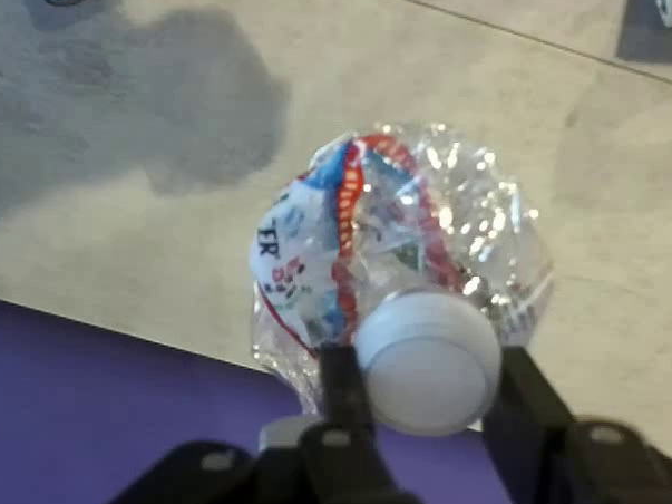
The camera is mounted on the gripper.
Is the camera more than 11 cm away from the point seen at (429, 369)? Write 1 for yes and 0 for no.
1
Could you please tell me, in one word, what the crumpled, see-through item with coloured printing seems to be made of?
Plastic
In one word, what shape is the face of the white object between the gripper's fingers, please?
Round
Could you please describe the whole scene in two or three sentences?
A dark gripper holds a rounded white object near the bottom of the view. Behind it is a crumpled, shiny clear wrapper with red, blue and white printing, resting on a pale surface. A purple area fills the lower left, and a soft shadow falls across the upper left.
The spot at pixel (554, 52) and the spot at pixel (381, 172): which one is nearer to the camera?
spot at pixel (381, 172)
